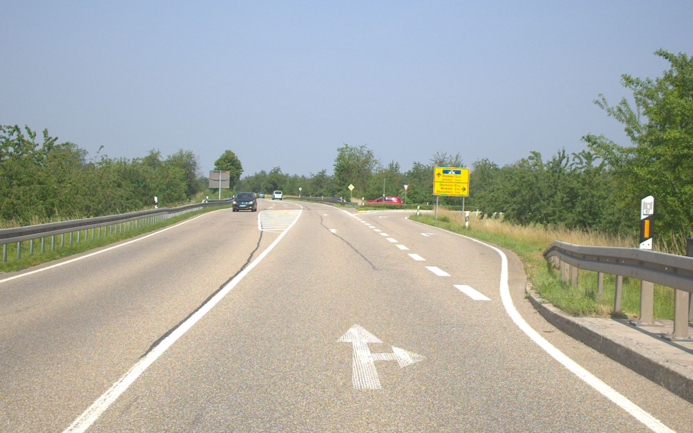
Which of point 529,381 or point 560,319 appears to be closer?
point 529,381

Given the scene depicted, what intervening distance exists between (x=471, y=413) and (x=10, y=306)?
29.6 feet

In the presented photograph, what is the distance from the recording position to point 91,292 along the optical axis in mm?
17883

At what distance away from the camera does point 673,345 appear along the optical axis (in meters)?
11.3

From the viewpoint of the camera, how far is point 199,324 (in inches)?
540

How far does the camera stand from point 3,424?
26.0 feet

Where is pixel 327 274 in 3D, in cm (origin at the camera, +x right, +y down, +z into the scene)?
(-34, 103, 2243)

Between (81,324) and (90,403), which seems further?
(81,324)

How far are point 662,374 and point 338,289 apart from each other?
9322 millimetres

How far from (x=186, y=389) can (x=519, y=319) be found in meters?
6.80

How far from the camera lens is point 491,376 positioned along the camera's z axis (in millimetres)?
10361

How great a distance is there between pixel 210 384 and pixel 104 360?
5.05ft

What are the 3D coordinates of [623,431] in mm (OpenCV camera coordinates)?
(1778, 1373, 8108)

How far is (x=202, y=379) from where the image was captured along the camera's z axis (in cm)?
986

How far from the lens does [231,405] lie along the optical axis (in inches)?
345

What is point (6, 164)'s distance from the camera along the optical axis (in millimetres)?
58173

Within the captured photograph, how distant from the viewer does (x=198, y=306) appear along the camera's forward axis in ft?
52.1

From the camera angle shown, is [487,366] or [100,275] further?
[100,275]

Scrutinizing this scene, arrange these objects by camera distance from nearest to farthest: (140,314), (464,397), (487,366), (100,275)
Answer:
(464,397) < (487,366) < (140,314) < (100,275)

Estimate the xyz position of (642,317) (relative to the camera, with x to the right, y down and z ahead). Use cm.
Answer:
(323, 110, 1380)

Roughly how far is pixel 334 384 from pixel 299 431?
192 centimetres

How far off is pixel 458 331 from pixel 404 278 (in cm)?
815

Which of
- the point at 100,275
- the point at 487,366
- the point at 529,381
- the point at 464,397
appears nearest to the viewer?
the point at 464,397
